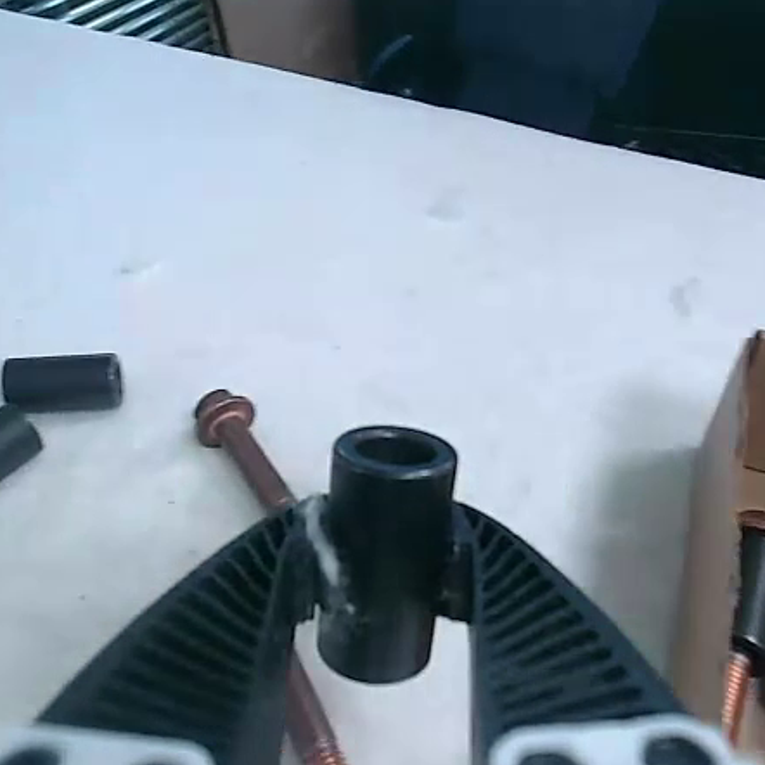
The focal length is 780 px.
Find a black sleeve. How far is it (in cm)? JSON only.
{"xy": [392, 482], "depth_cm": 11.5}
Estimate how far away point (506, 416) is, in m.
0.271
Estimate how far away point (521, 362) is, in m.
0.291
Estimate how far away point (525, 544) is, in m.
0.120
